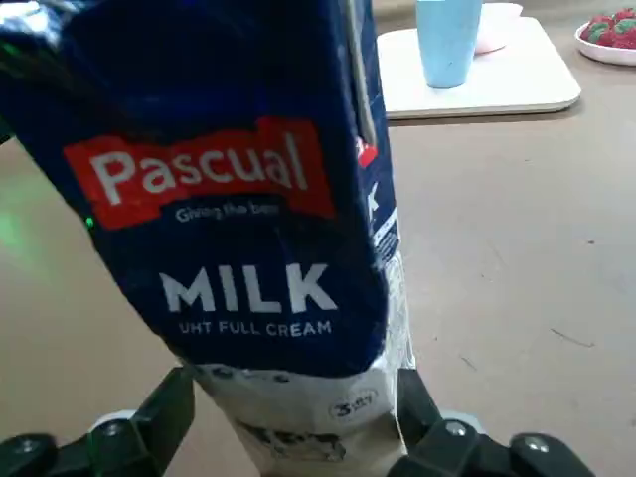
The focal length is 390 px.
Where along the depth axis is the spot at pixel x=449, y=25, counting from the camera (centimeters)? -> 44.7
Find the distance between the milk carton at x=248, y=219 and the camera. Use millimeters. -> 80
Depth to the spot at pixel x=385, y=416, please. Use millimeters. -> 121
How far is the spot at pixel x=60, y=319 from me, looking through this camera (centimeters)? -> 29.3
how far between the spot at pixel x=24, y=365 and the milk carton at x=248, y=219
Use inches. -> 11.0
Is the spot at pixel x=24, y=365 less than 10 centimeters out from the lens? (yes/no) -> no
